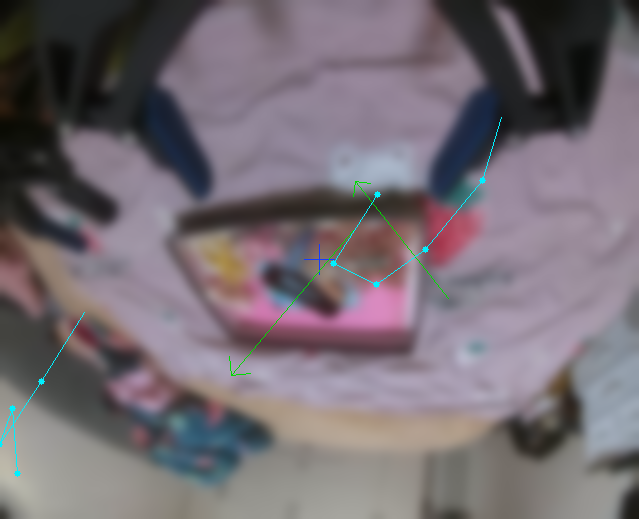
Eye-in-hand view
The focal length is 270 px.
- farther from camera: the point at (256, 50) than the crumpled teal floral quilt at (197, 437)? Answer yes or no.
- No
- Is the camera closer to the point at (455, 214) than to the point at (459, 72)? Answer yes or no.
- No
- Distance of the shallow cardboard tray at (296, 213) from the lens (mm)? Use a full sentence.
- From the lens, the shallow cardboard tray at (296, 213) is about 256 mm away.
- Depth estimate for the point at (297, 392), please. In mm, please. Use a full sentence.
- The point at (297, 392) is at a depth of 641 mm.
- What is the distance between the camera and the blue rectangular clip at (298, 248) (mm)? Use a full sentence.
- From the viewpoint of this photo, the blue rectangular clip at (298, 248) is 269 mm away.
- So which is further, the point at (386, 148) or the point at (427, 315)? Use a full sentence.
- Measured from the camera, the farther of the point at (386, 148) and the point at (427, 315) is the point at (427, 315).
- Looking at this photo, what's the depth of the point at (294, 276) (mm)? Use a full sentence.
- Along the camera's viewing axis, the point at (294, 276) is 334 mm out.
